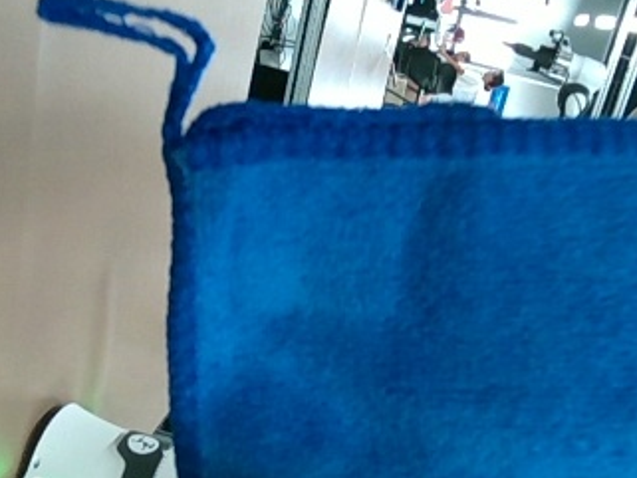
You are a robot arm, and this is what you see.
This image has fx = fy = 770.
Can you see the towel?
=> yes
